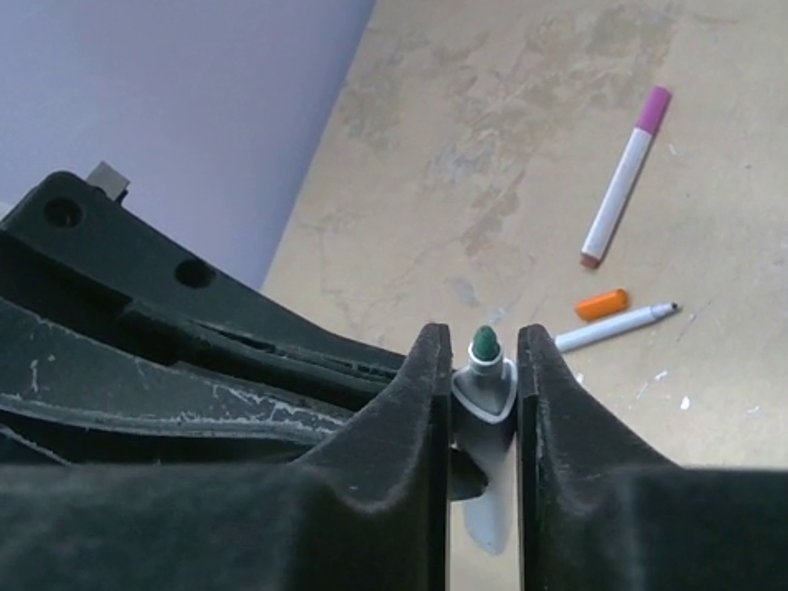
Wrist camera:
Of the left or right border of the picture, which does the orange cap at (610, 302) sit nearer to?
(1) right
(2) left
1

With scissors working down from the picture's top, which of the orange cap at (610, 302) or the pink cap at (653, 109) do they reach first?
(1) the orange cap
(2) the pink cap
2

